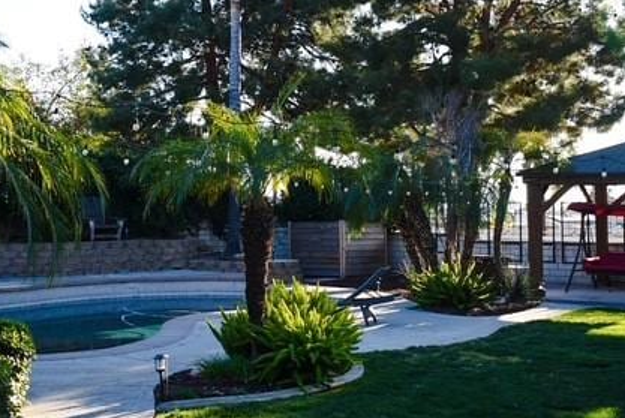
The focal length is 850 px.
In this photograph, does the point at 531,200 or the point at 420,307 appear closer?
the point at 420,307

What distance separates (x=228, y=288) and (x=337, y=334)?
33.6 ft

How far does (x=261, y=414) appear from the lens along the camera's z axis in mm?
6805

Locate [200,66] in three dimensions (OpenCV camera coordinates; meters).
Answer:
(-3.30, -4.19, 24.69)

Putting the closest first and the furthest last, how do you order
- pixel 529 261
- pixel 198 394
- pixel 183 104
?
pixel 198 394 → pixel 529 261 → pixel 183 104

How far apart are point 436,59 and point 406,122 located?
158cm

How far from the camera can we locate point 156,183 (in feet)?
27.1

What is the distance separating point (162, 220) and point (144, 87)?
4.20 metres

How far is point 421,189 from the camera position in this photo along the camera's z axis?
15637mm

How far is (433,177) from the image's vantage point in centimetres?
1577

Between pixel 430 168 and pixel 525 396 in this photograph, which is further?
pixel 430 168

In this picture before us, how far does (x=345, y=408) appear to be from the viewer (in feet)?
22.9

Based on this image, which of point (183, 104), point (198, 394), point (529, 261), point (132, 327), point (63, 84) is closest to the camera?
point (198, 394)

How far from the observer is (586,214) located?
18371mm

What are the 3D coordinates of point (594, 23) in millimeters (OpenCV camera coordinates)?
(5995, -3963, 18197)

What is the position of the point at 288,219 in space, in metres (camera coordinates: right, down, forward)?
(-0.64, 0.28, 22.71)

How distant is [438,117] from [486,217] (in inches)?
170

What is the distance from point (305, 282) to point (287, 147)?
12424 millimetres

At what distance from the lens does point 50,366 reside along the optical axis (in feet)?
30.3

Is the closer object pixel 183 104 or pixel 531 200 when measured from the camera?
pixel 531 200

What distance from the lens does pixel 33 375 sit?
8750 mm

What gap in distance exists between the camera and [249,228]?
8.27m

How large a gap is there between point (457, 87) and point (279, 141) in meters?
11.6
